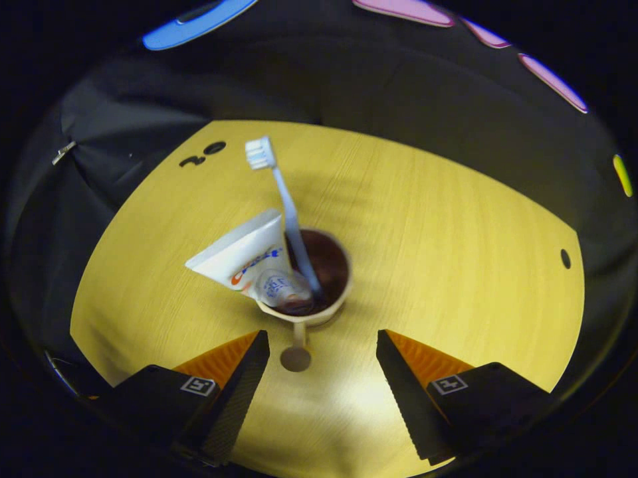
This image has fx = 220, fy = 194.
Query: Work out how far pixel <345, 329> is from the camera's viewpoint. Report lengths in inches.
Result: 8.9 inches.
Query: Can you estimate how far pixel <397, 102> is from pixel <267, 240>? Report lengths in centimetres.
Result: 33.7 centimetres.
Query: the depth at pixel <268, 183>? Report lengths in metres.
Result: 0.333 metres.
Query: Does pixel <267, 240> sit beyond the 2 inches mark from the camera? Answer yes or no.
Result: Yes.
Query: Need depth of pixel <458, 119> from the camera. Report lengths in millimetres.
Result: 237 millimetres.
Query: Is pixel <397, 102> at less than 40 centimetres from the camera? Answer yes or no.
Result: Yes.
